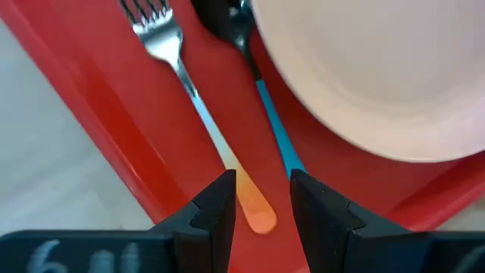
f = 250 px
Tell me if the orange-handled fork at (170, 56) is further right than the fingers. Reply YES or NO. NO.
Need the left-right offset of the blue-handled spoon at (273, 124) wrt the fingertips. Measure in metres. right by 0.011
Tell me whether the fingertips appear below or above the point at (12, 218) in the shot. Above.
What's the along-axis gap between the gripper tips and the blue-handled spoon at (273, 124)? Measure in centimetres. 7.1
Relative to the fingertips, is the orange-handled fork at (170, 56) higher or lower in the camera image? Higher.
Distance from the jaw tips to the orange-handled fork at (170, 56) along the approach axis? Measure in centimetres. 6.6
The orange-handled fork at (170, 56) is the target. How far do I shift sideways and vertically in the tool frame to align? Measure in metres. left by 0.057, up by 0.051
